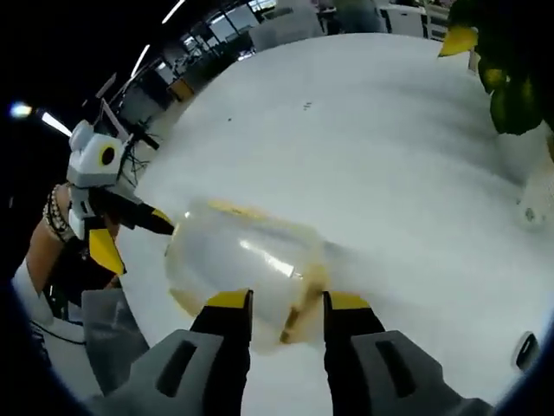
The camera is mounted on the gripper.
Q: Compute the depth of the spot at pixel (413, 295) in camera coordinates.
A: 13.1 cm
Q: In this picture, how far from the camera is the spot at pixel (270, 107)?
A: 35.1 cm
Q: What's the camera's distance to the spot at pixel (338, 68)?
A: 32.9 cm
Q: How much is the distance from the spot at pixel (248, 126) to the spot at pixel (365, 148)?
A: 24.7 cm
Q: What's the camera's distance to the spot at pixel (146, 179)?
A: 55.2 cm
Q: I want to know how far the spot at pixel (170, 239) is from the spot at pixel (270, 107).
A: 34.8 cm
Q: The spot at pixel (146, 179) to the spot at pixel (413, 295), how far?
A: 80.5 cm
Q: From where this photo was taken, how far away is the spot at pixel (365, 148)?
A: 21.6 cm
